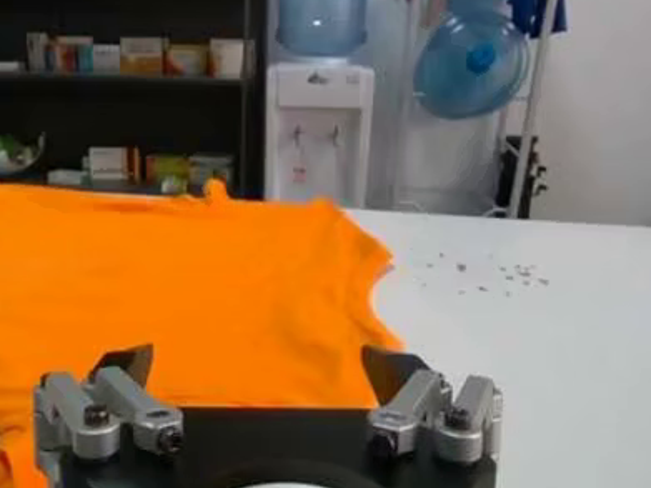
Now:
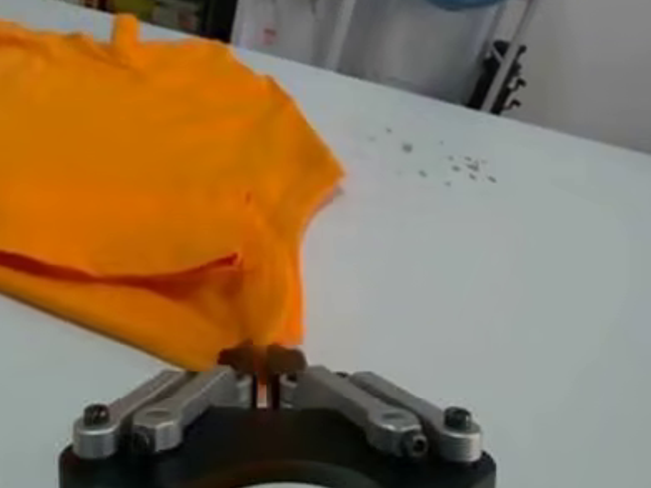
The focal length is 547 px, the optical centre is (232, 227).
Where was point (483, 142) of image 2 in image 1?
[526, 248]
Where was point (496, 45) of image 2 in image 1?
[509, 140]
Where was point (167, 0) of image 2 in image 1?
[200, 159]
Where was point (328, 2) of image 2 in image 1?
[347, 136]
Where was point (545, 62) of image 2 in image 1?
[560, 151]
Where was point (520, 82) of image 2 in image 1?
[541, 168]
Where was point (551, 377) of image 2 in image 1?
[646, 450]
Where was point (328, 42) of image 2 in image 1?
[354, 169]
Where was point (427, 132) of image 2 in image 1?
[474, 249]
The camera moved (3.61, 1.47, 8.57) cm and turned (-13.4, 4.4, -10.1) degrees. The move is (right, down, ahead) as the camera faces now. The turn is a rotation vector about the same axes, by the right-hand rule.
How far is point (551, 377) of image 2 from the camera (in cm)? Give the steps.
Same point in image 1: (646, 450)
Lens distortion: small
Corrected for the turn = (646, 450) rotated by (13.4, -4.4, 10.1) degrees = (528, 361)
Shift in x = 528 - 551 = -23 px
Pixels from centre = 528 - 232 = 296 px
Depth = (focal length × move right - pixels from centre × move ahead) / shift = (547 × 3.61 - 296 × 8.57) / (-23) = (1974.67 - 2536.72) / (-23) = -562.05 / (-23) = 24.4 cm
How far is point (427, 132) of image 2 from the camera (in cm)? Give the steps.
Same point in image 1: (474, 249)
Lens distortion: small
Corrected for the turn = (474, 249) rotated by (13.4, -4.4, 10.1) degrees = (431, 160)
Shift in y = 160 - 132 = 28 px
Pixels from centre = 160 - 227 = -67 px
Depth = (focal length × move down - pixels from centre × move ahead) / shift = (547 × 1.47 - (-67) × 8.57) / 28 = (804.09 - (-574.19)) / 28 = 1378.28 / 28 = 49.2 cm
